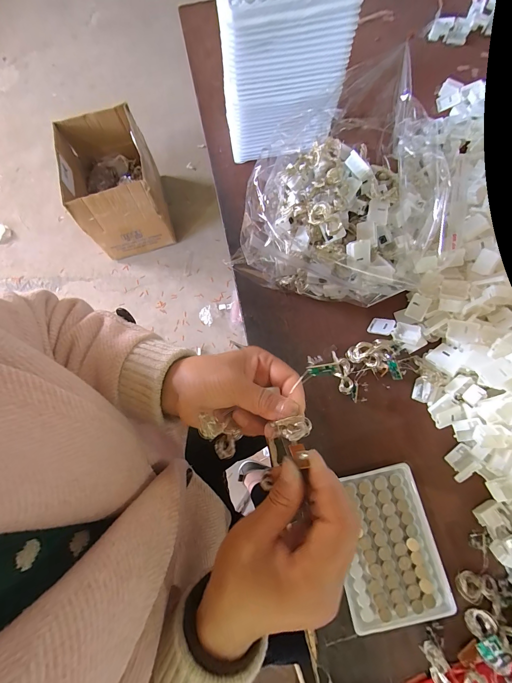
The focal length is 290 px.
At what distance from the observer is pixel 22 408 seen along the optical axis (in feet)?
0.608

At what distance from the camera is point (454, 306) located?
0.297 metres

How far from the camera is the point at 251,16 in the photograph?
0.876 feet

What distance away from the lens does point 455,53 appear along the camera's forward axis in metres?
0.464

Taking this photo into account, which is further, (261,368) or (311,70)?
(311,70)

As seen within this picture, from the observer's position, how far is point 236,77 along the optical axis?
31.3 centimetres

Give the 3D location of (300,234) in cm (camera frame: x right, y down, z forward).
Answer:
(4.6, -11.0, 30.2)

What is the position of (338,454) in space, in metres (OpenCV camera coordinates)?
(0.087, 0.120, 0.310)

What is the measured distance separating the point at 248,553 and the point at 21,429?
0.159 m

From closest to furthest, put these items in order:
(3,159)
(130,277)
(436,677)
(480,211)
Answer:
(436,677) → (480,211) → (130,277) → (3,159)

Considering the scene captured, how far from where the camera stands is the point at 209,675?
18.1 centimetres

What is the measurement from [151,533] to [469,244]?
0.408 metres

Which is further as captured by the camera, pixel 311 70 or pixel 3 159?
pixel 3 159

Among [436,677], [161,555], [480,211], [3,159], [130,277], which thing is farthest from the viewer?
[3,159]

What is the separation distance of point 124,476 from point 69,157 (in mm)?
1340

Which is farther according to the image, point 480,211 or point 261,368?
point 480,211

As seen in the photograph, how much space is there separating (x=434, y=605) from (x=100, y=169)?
1.470m

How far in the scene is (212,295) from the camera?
115.6 centimetres

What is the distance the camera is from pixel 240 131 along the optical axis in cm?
37.6

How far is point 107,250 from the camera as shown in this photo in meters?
1.126

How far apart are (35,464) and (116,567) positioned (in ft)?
0.259

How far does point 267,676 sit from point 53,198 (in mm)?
1792

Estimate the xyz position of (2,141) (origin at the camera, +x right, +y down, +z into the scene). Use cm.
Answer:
(-112.8, -88.8, 129.9)
